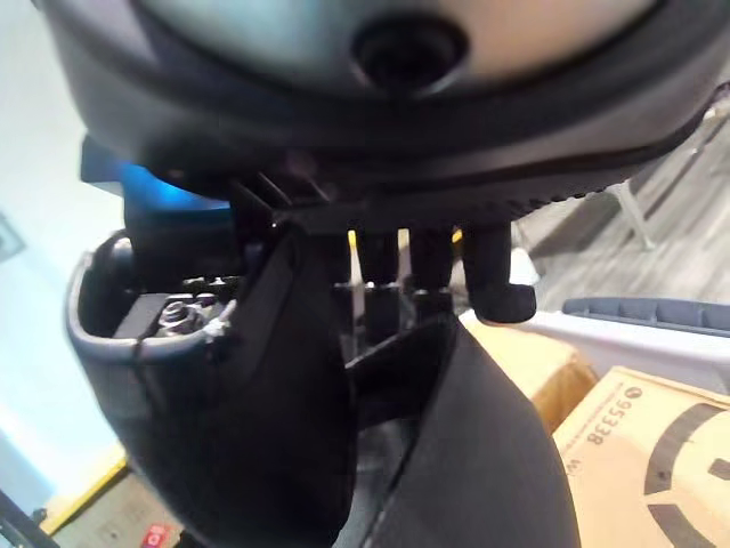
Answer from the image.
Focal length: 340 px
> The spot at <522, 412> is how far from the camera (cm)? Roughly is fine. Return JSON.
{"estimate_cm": 7}
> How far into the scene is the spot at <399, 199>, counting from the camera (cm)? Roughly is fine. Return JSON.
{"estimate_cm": 7}
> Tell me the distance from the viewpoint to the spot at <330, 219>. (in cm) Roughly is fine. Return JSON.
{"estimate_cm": 8}
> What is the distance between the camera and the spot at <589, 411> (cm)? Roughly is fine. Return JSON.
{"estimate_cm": 20}
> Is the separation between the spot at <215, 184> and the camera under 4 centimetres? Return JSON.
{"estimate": false}
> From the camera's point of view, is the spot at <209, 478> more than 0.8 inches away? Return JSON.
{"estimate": true}
